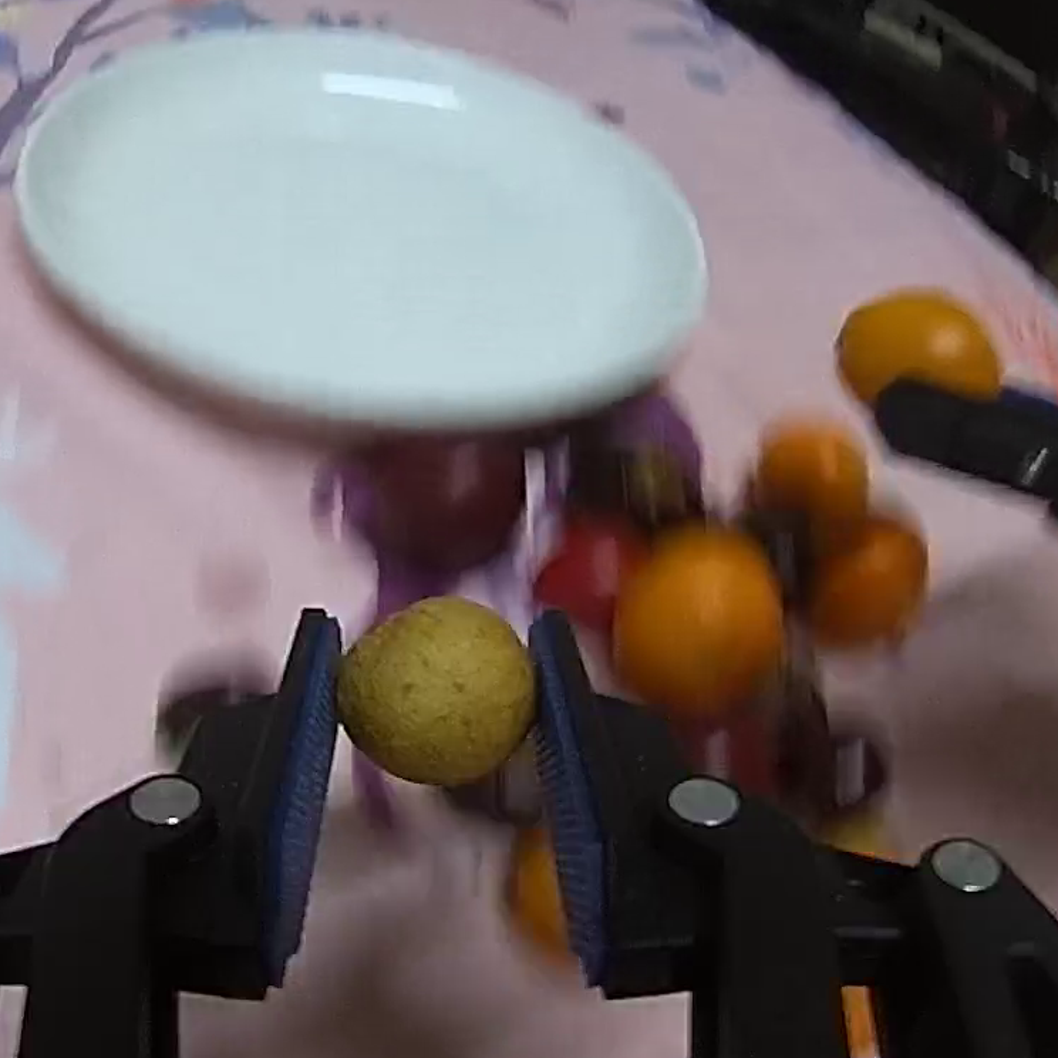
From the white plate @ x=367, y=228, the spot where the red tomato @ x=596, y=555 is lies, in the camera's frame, 6.7 cm right, 10.9 cm down and 11.3 cm back.
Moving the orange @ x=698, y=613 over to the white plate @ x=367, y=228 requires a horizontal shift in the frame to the left.
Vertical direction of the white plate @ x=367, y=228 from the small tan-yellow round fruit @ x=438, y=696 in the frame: up
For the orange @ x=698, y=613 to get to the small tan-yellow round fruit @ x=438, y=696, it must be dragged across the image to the left.
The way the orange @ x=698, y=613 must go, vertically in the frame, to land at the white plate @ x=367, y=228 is up.
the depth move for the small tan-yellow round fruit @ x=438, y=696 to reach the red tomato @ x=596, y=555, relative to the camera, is farther
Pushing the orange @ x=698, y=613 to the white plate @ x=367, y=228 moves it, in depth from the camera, farther
